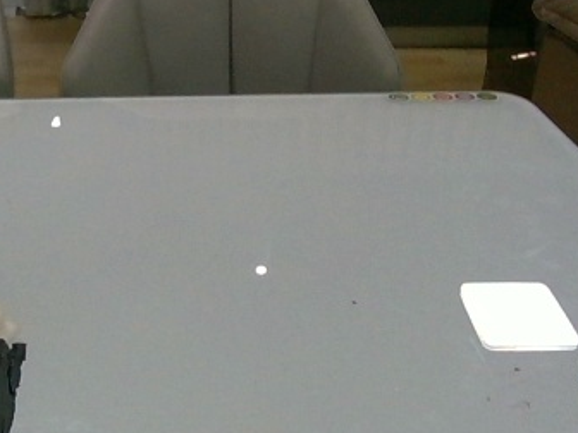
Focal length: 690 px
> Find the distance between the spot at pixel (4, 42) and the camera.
roughly 917 millimeters
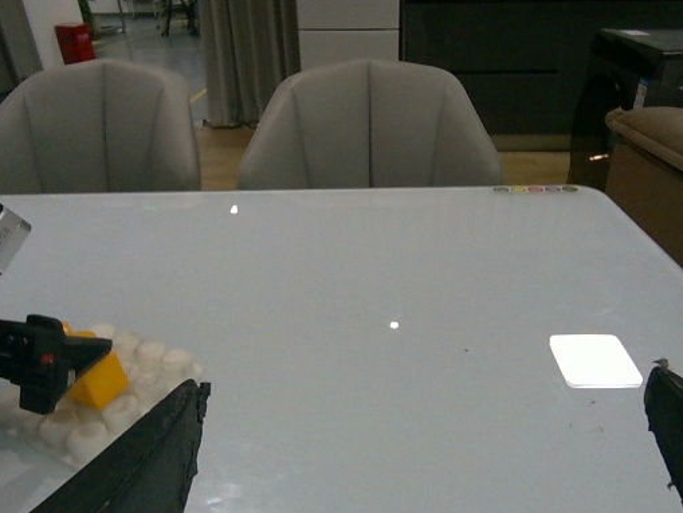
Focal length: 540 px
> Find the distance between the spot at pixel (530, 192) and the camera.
roughly 851 millimeters
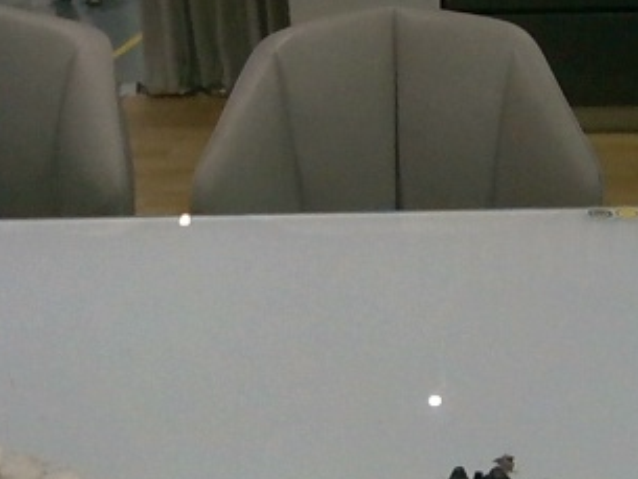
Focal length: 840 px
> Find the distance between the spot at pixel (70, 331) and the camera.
roughly 706 millimeters
